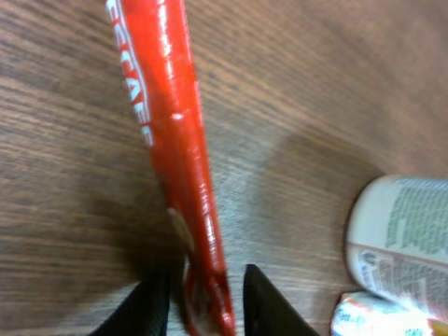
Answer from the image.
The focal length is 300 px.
The gripper backs away from the jar by moving to the left.
In this photo, the way the red packet must go, left or right, to reach the jar is right.
Along the image's vertical axis, the red packet is displaced from the jar in this direction: up.
